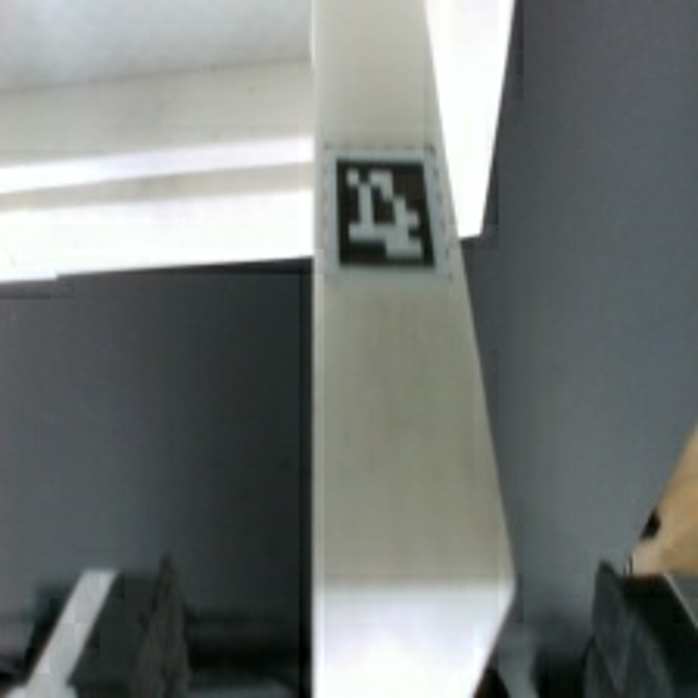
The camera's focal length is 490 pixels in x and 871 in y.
How far are the surface at [425, 369] and the surface at [409, 141] from each other?
(a) 80 mm (b) 22 mm (c) 42 mm (d) 12 mm
Answer:
c
How far are the surface at [144, 132] and the surface at [643, 232] from each other?
(a) 229 mm (b) 400 mm
Answer:
a
How far are the surface at [185, 387] and the surface at [422, 288] from each other?
(a) 426 mm (b) 221 mm
Answer:
b
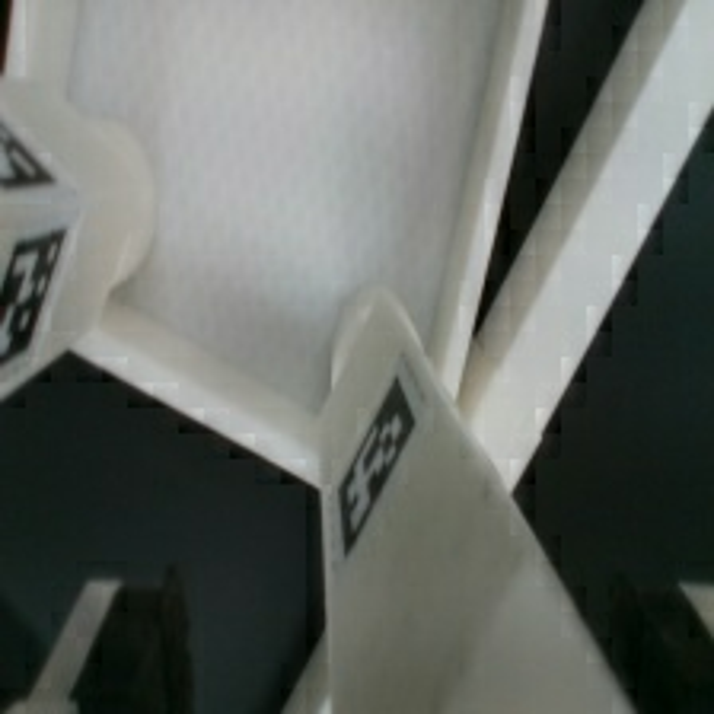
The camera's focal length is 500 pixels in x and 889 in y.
How far are the surface at [243, 502] and the surface at [62, 262] from each other?
(a) 205 mm (b) 95 mm (c) 44 mm
Answer:
b
How far are the surface at [349, 247] and the surface at [415, 231] from each other?
Answer:
25 mm.
How far are the surface at [151, 364] and the surface at [183, 575] from each other?
(a) 30 mm (b) 60 mm
Answer:
b
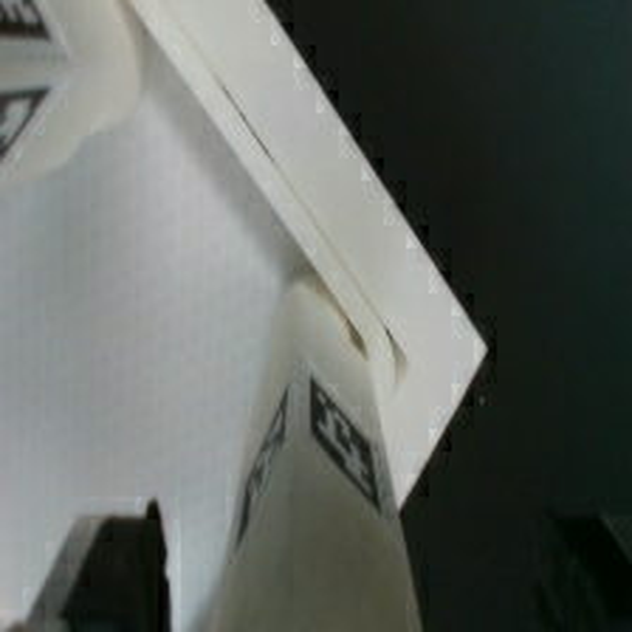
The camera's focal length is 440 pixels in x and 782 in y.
How far are the surface at [517, 207] and the surface at [565, 153] from each other?
(a) 22 mm (b) 45 mm
Answer:
a
How far are the surface at [444, 458] and the surface at [427, 492] from each other?
(a) 118 mm (b) 26 mm (c) 56 mm (d) 12 mm
Answer:
d
How far are the surface at [23, 249] and the surface at [565, 356] from each other?
(a) 105 mm (b) 228 mm
Answer:
b
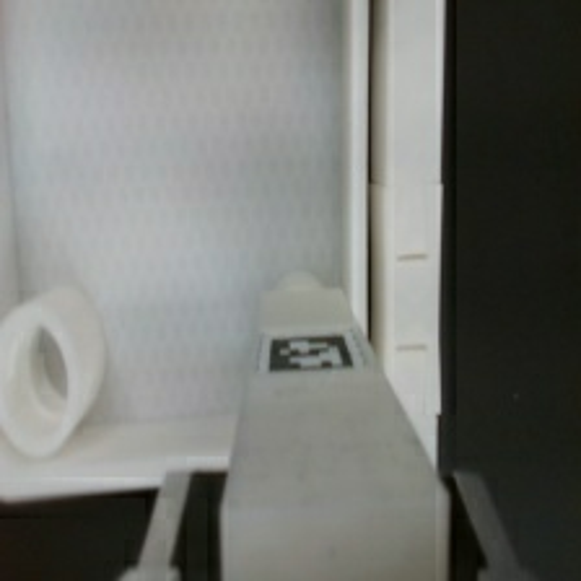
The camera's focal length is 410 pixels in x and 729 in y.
How far are the surface at [242, 66] and the surface at [130, 268] from each other?
(a) 15 mm (b) 7 mm (c) 68 mm (d) 32 mm
Answer:
c
How far are the surface at [37, 545] and the surface at [468, 156] from each other?
(a) 217 mm (b) 446 mm
Answer:
a
How far are the surface at [130, 86] and the surface at [164, 164] from each other?
Answer:
22 mm.
